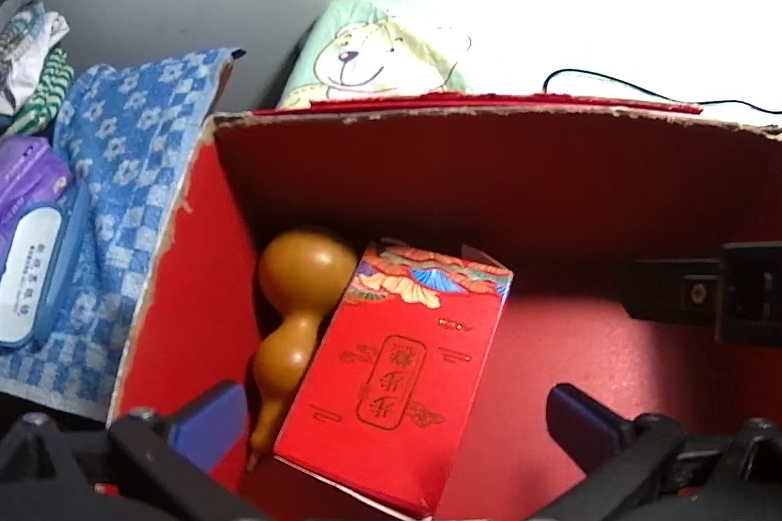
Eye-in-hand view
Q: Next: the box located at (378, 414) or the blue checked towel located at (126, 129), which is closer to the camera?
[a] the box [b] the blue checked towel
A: a
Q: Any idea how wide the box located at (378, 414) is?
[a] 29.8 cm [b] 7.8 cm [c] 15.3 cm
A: b
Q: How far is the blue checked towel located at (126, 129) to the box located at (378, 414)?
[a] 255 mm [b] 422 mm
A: b
